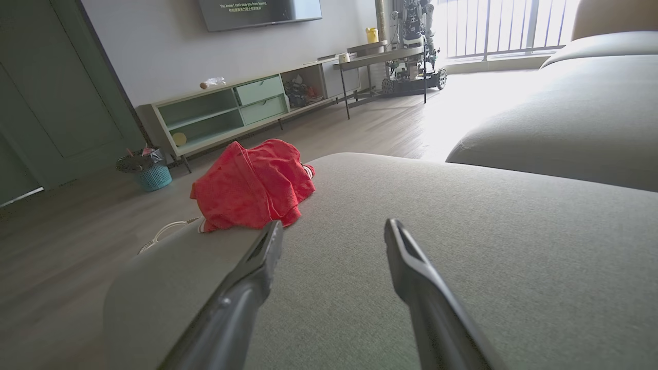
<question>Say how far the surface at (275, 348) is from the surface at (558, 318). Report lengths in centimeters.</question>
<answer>approximately 18.8 cm</answer>
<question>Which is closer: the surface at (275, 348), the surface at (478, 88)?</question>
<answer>the surface at (275, 348)</answer>
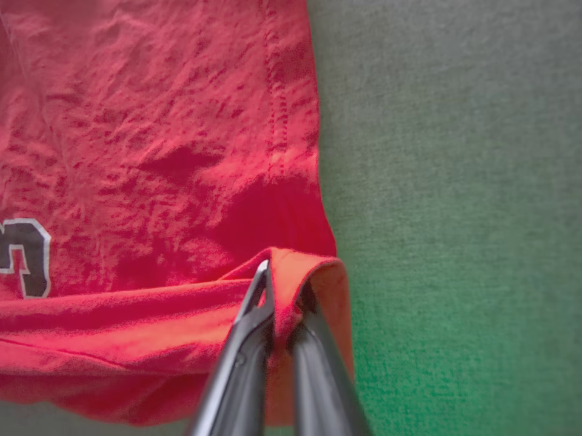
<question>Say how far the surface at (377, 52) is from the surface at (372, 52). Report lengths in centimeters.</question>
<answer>approximately 0.2 cm</answer>
